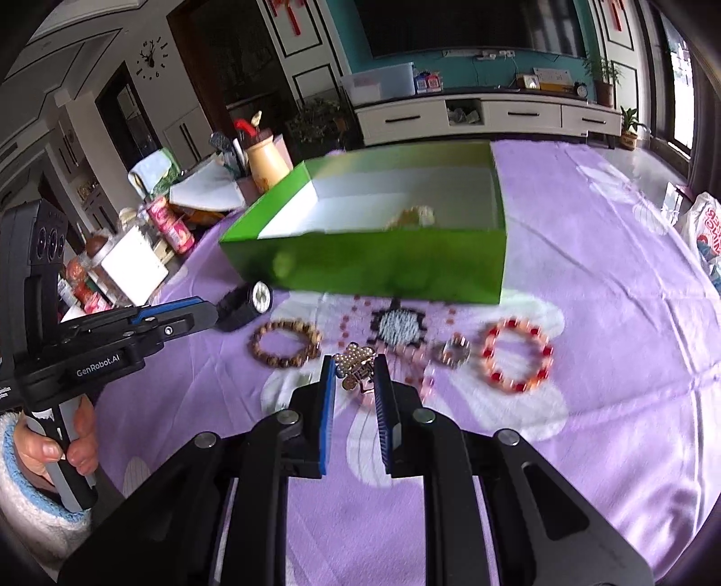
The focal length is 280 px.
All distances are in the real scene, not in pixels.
Kindly provide the distance between the spot at pixel (508, 225) and the spot at pixel (357, 225).
approx. 185 mm
When you look at this picture and think about how far things are from the camera, which would you say is nearer, the spot at pixel (190, 210) or the spot at pixel (508, 225)?
the spot at pixel (508, 225)
For the spot at pixel (357, 225) and the spot at pixel (417, 429), how much farther from the camera is the first?
approx. 277 mm
Which is closer: the spot at pixel (172, 305), the spot at pixel (385, 179)?
the spot at pixel (172, 305)
